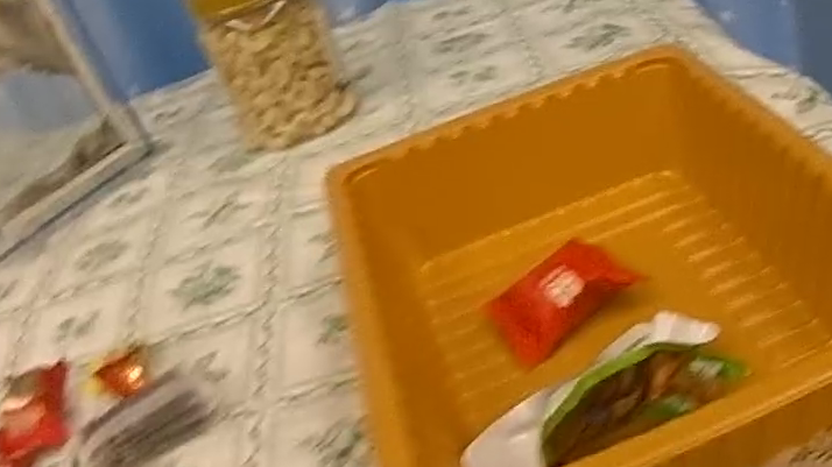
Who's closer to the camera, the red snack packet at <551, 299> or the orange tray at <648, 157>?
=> The red snack packet is in front.
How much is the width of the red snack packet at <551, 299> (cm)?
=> About 3.3 cm across.
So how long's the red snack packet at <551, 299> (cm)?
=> About 6.3 cm, I think.
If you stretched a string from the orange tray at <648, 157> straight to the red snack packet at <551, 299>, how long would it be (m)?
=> I get 0.135 m.
